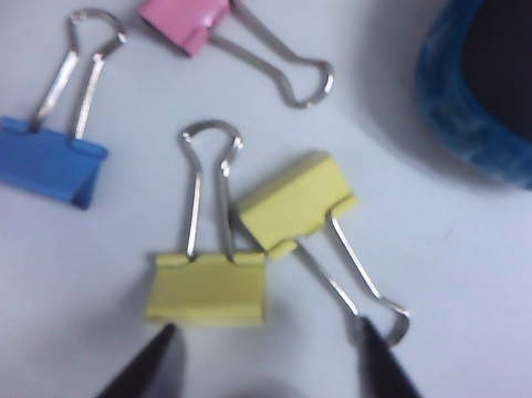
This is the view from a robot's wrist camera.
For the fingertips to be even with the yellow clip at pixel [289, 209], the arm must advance 0.03m.
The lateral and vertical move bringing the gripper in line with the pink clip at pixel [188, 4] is 0.02m to the left and 0.05m up.
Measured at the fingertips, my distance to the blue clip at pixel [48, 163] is 0.07m.
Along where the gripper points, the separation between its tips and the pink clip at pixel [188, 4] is 0.06m.
